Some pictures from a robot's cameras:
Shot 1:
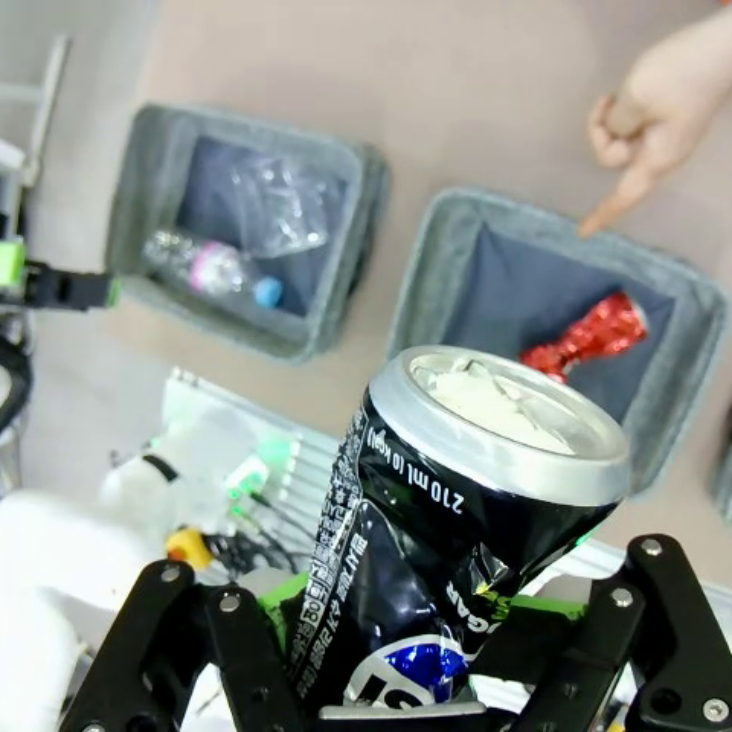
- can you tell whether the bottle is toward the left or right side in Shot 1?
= left
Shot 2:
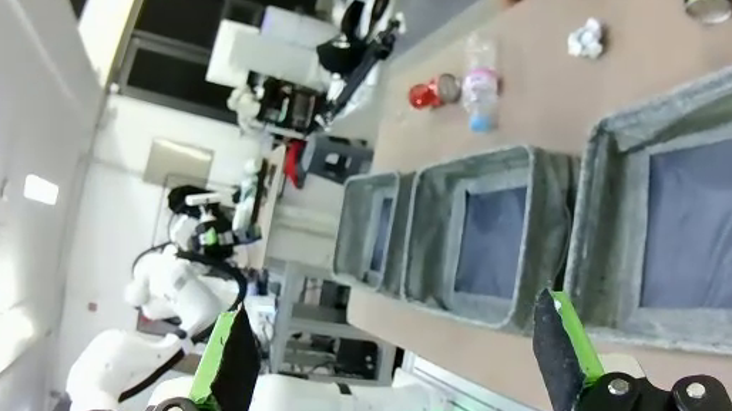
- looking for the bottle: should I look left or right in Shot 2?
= right
